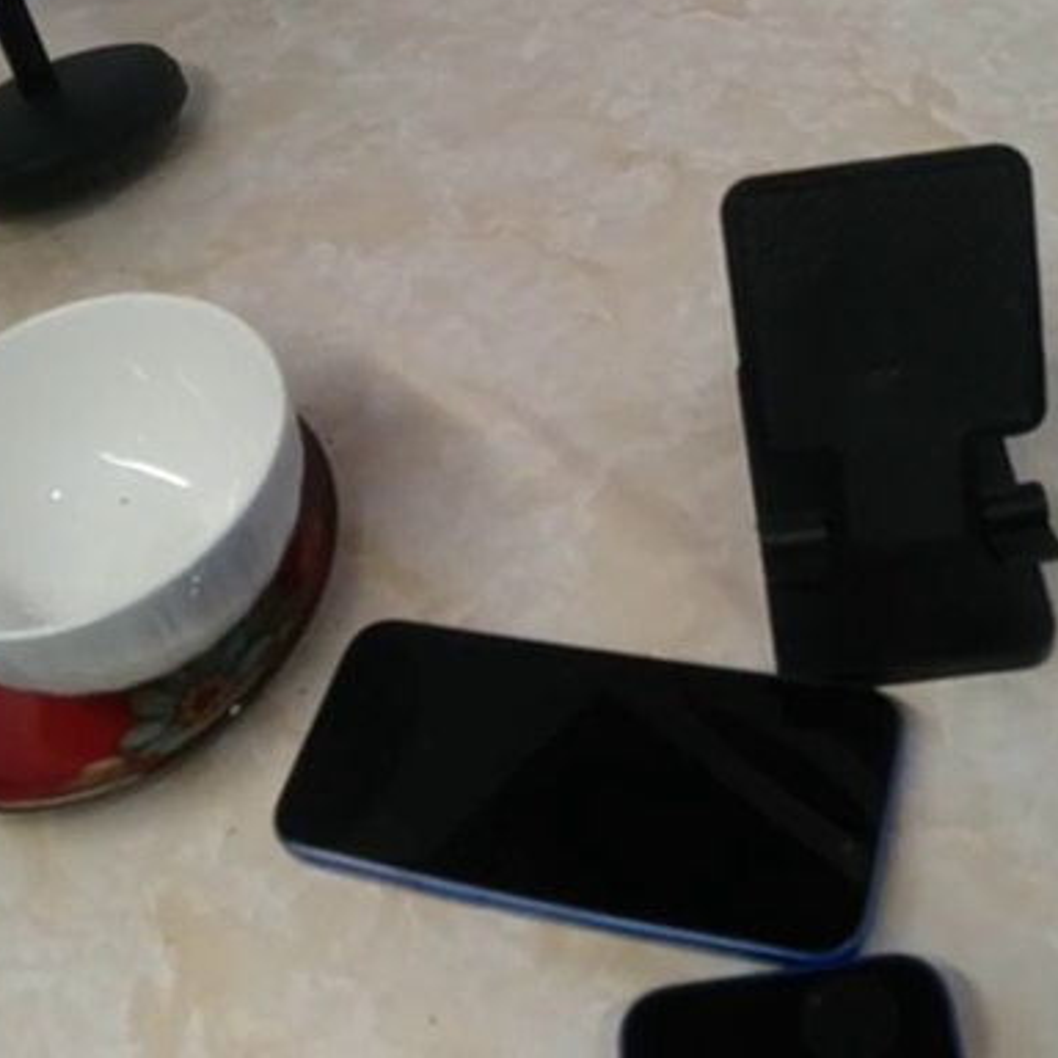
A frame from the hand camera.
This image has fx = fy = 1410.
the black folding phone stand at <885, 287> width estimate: 6.9 cm.
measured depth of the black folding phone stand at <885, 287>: 30.1 cm.
